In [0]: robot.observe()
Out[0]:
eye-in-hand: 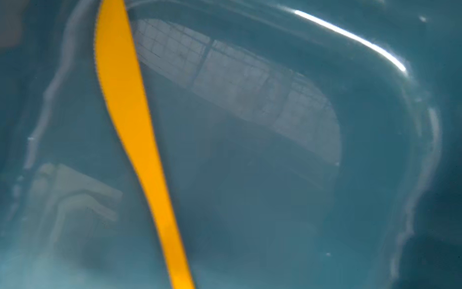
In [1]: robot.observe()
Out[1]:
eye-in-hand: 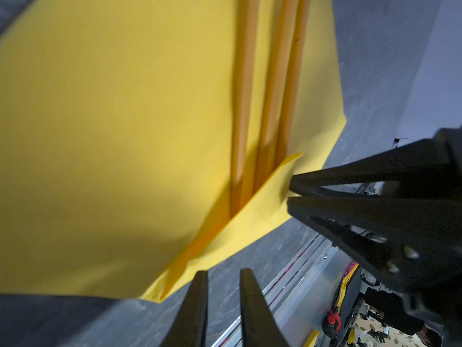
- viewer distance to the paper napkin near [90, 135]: 6 centimetres
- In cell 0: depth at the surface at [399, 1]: 12 centimetres
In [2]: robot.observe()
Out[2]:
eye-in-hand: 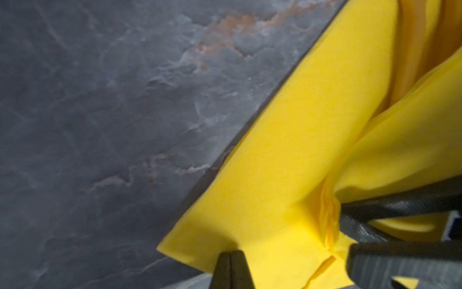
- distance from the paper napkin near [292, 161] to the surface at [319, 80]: 3 centimetres
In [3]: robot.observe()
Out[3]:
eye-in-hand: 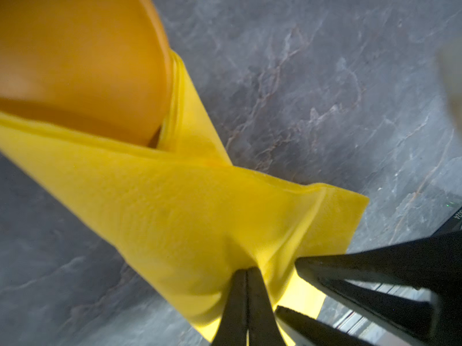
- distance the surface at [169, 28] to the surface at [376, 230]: 19 centimetres
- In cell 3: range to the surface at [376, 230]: 16 centimetres
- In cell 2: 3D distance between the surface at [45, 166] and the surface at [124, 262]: 5 centimetres
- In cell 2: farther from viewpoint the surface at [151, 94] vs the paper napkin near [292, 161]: the paper napkin near [292, 161]
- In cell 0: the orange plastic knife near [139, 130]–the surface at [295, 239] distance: 7 centimetres
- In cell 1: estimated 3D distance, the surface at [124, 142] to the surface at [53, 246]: 4 centimetres
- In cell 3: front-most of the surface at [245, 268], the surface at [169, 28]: the surface at [169, 28]
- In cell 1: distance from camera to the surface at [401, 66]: 33 centimetres
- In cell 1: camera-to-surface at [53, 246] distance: 6 centimetres
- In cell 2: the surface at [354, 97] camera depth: 9 centimetres
